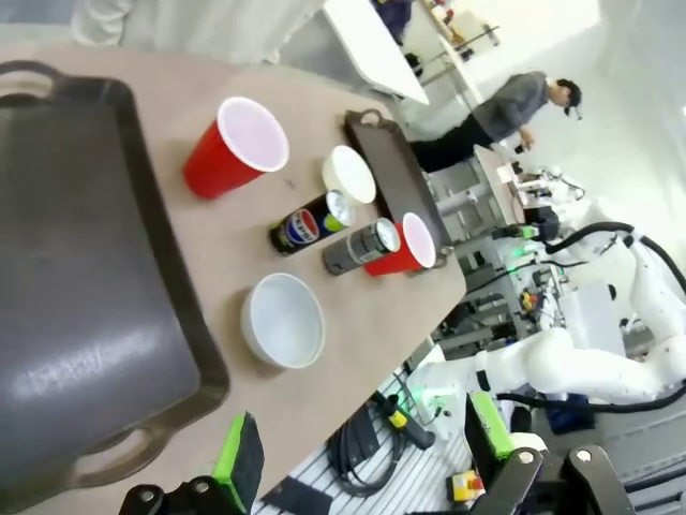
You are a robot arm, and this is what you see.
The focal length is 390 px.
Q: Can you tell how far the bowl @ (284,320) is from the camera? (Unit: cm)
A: From where the picture was taken, the bowl @ (284,320) is about 48.7 centimeters away.
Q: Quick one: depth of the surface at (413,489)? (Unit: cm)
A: From the viewpoint of this photo, the surface at (413,489) is 79.7 centimeters away.
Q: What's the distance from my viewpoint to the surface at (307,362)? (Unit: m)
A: The distance from the camera to the surface at (307,362) is 0.459 meters.
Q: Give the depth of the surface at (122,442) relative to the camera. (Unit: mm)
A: The surface at (122,442) sits 280 millimeters from the camera.
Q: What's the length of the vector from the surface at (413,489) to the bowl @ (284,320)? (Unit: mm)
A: The direct distance between the surface at (413,489) and the bowl @ (284,320) works out to 603 millimeters.
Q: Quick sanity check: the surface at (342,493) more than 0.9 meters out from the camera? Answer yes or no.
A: no
